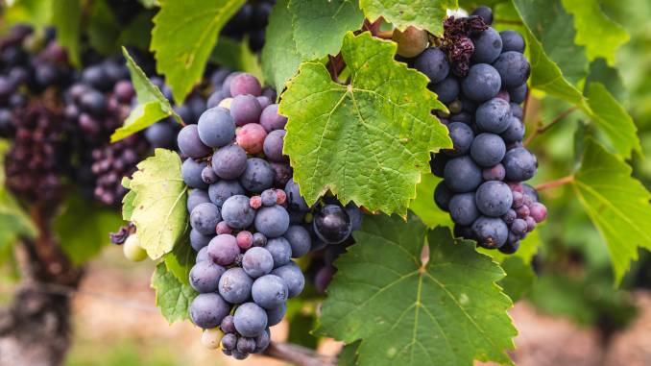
In this picture, how far from the camera is the grape bunch at pixel (248, 219)?
(A) 37.1 centimeters
(B) 19.2 centimeters
Answer:
(A)
In this picture, how far from the camera is the grape at pixel (216, 127)?
(A) 9.5 centimeters
(B) 37.7 centimeters
(C) 18.9 centimeters
(D) 4.8 centimeters
Answer:
(B)
In this picture, how far from the camera is the green leaf at pixel (361, 128)?
(A) 38.4 centimeters
(B) 172.8 centimeters
(C) 104.7 centimeters
(D) 63.4 centimeters
Answer:
(A)
Is the green leaf at pixel (361, 128)'s width bigger than 10 centimeters?
(A) Yes
(B) No
Answer:
(B)
Give the true size of the grape bunch at pixel (248, 219) along its longest axis.
(A) 11.8 centimeters
(B) 18.9 centimeters
Answer:
(A)
Estimate the grape at pixel (216, 127)'s real width, not how big it looks in the image.
(A) 1.6 centimeters
(B) 6.3 centimeters
(C) 3.2 centimeters
Answer:
(A)
